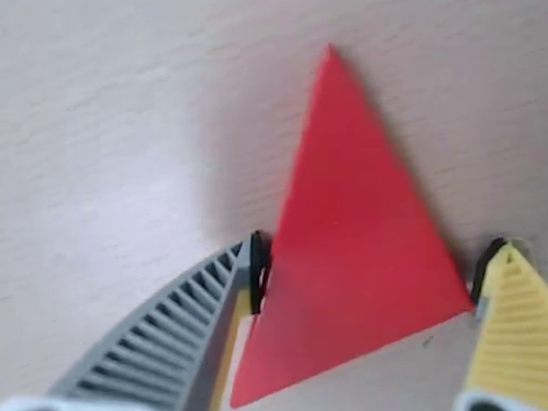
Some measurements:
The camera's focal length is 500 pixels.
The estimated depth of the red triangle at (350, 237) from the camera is 119 millimetres.
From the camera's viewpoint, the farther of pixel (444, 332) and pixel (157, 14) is pixel (444, 332).
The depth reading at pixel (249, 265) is 113 millimetres.
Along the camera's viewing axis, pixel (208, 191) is 120 millimetres out.
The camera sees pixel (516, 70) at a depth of 103 millimetres.
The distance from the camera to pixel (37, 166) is 120 millimetres.
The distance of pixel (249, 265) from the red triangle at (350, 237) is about 25 millimetres.
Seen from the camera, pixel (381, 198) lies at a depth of 114 millimetres.
